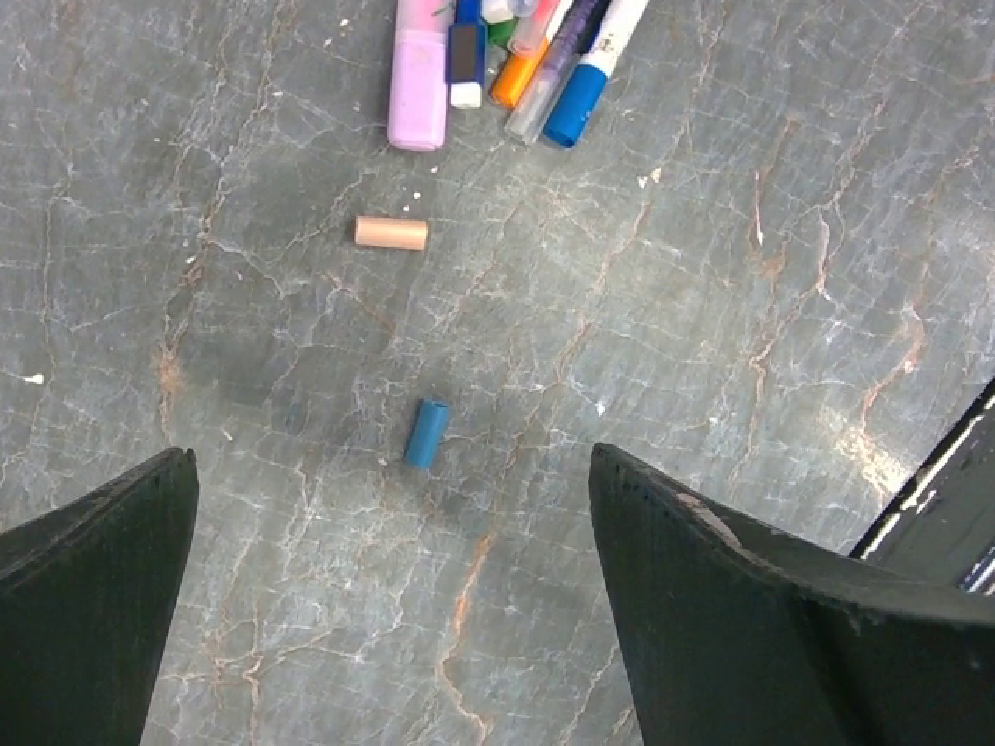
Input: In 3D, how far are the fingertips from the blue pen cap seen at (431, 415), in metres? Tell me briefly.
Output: 0.156 metres, roughly.
